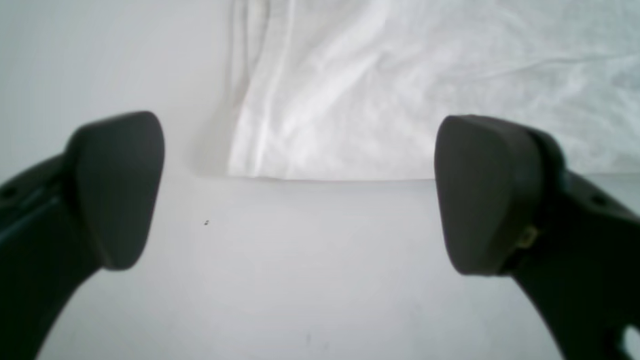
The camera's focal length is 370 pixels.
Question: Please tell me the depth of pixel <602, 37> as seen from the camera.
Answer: 9.3 in

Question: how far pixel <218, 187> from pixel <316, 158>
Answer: 2.3 in

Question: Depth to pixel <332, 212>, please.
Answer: 8.0 in

